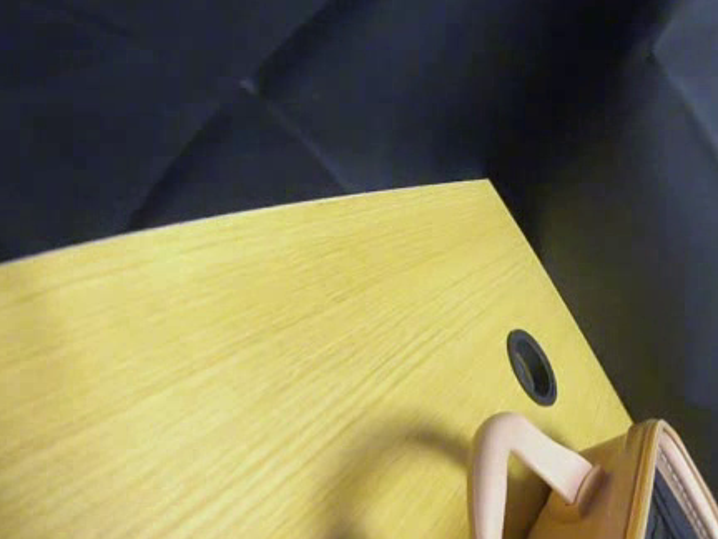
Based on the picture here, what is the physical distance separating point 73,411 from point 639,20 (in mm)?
446

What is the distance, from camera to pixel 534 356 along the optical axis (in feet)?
1.027

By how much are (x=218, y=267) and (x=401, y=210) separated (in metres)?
0.143

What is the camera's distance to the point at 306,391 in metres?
0.172

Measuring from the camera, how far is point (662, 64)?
1.111 ft

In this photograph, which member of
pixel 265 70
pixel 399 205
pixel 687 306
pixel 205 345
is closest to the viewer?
pixel 205 345

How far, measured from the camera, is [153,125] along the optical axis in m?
0.486

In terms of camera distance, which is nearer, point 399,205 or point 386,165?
point 399,205

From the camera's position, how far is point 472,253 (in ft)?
1.096

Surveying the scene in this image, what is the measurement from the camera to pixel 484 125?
0.433 meters

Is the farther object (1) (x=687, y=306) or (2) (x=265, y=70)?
(2) (x=265, y=70)

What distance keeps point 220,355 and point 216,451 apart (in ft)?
0.110

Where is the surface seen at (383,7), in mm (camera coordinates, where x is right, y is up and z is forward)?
(6, 264, 421)

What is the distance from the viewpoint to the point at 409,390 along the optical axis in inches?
8.37

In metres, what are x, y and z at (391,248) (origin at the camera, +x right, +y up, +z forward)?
(0.016, 0.012, 0.265)

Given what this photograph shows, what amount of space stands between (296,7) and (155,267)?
0.382 metres

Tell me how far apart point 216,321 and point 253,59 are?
38.9 centimetres

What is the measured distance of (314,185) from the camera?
522 mm

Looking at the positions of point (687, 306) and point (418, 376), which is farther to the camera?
point (687, 306)

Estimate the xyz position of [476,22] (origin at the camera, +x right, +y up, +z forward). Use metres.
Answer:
(0.084, 0.242, 0.403)

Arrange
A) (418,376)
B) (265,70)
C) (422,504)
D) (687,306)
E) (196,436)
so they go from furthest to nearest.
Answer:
(265,70) > (687,306) > (418,376) > (422,504) > (196,436)

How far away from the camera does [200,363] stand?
5.84 inches

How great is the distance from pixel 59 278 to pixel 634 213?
0.390 metres
